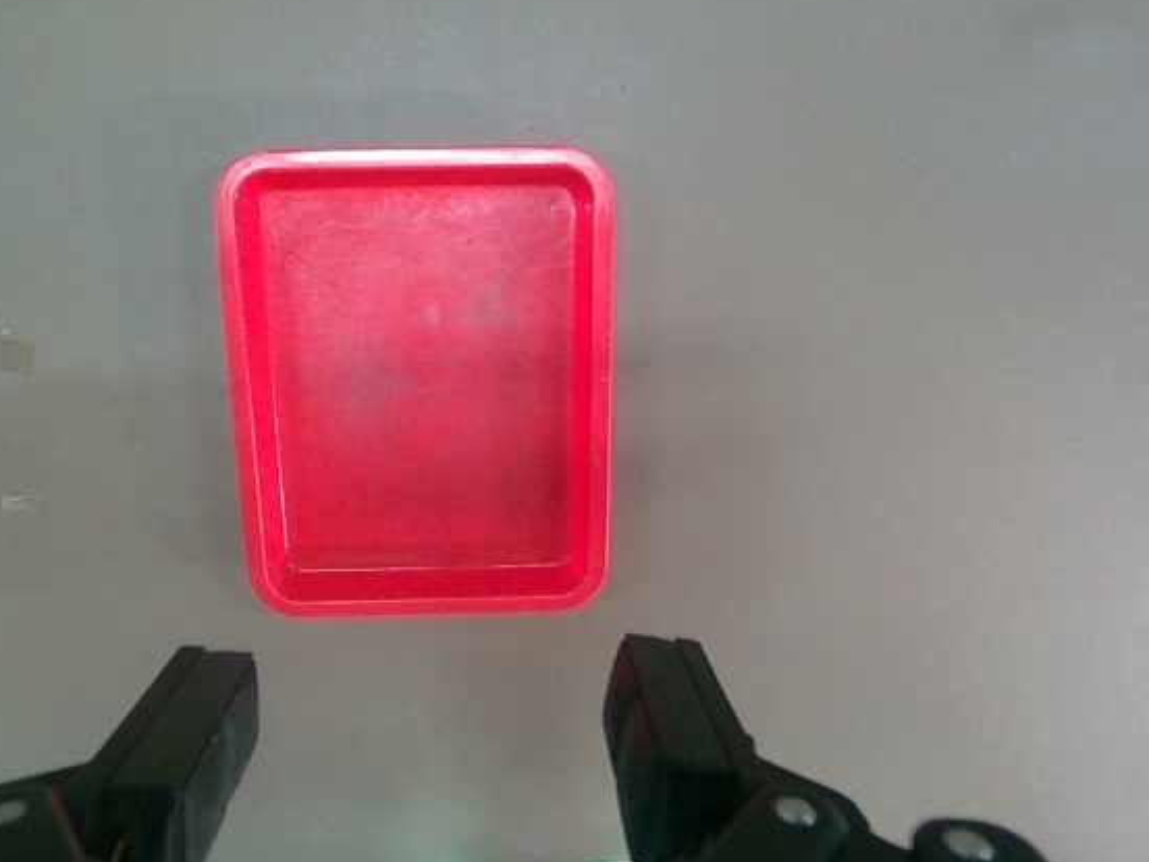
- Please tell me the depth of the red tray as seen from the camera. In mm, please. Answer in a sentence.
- The depth is 573 mm.
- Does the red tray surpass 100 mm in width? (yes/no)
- Yes.
